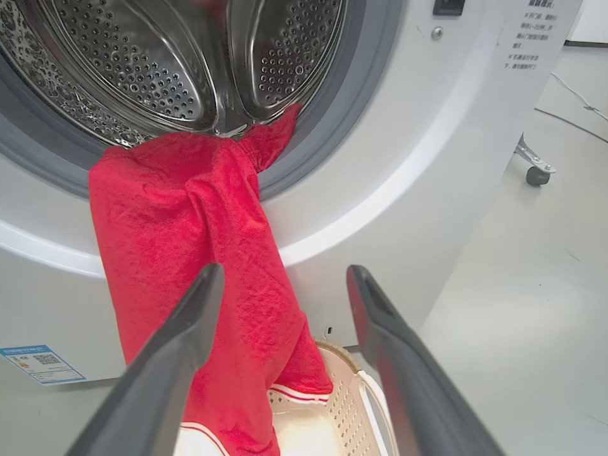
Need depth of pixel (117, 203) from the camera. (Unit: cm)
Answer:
It's 25.2 cm away.
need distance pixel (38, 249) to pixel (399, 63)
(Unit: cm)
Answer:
They're about 34.6 cm apart.
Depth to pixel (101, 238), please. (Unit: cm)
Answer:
The depth is 25.9 cm.
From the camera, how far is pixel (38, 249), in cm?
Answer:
27.0 cm.
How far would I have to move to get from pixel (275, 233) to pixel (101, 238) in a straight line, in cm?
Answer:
roughly 15.9 cm
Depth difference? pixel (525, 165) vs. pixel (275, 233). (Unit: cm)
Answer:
That's about 72.0 cm.
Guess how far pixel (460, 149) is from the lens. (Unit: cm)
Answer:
Roughly 27.9 cm.
